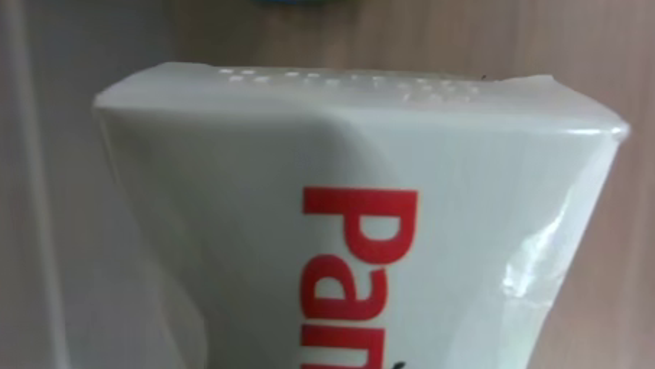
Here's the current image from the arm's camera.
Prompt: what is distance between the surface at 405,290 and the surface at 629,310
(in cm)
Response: 14.7 centimetres.

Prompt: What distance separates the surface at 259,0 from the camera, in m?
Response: 0.154 metres.

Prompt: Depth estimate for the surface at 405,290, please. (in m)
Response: 0.053 metres.

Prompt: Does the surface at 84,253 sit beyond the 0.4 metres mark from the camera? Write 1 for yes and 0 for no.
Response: 0

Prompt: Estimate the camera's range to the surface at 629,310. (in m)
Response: 0.158 metres.

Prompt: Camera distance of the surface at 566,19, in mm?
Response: 145 millimetres.

